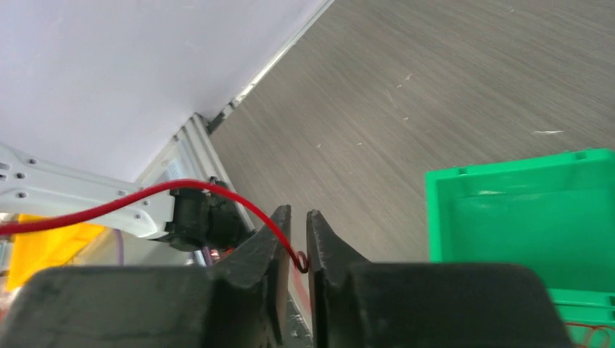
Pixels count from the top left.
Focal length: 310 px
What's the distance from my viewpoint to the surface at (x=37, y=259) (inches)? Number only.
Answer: 32.2
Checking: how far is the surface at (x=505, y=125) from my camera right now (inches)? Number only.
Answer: 14.4
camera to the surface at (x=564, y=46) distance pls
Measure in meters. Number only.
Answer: 0.358
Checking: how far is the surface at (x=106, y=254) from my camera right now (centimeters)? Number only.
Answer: 74.4
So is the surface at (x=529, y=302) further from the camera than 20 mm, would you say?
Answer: yes
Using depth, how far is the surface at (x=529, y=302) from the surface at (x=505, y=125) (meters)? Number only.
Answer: 0.403
